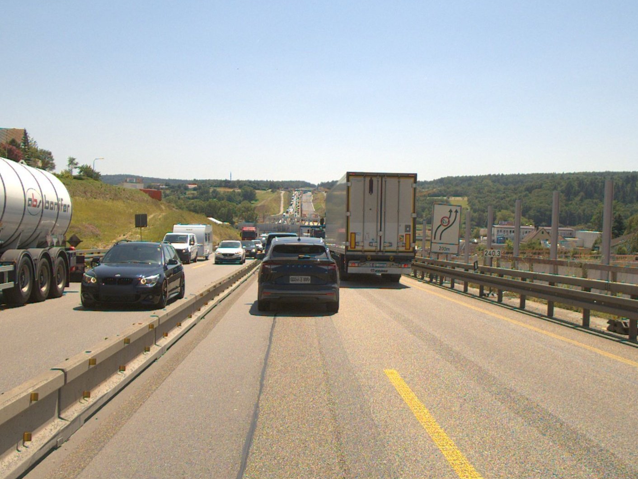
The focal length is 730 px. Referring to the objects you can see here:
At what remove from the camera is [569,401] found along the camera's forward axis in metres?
7.25

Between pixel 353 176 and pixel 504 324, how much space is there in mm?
12940

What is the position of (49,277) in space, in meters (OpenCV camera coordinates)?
(-6.64, 0.91, 17.85)

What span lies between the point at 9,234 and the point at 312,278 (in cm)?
702

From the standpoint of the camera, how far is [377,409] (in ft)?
22.2

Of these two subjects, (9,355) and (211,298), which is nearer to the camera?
(9,355)

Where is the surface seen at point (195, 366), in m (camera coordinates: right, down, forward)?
(-1.50, 1.47, 8.87)

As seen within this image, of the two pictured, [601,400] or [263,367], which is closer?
[601,400]

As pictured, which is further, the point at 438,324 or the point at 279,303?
the point at 279,303

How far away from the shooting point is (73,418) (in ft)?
18.6

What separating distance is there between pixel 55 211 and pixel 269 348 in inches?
414

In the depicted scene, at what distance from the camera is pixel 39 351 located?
387 inches

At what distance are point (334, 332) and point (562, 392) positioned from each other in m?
5.22

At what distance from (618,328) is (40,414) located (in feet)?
37.7

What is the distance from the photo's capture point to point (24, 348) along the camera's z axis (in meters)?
10.0

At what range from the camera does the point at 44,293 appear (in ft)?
59.0

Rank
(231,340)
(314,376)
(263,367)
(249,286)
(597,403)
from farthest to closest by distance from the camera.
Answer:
(249,286), (231,340), (263,367), (314,376), (597,403)

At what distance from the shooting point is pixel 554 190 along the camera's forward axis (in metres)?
30.1

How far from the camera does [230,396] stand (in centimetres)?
712

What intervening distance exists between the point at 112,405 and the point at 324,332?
609 cm

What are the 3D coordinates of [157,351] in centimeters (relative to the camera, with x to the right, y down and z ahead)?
(-204, 135, 918)

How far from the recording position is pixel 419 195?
87.2ft

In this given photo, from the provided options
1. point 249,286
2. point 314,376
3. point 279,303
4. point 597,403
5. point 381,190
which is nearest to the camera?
point 597,403
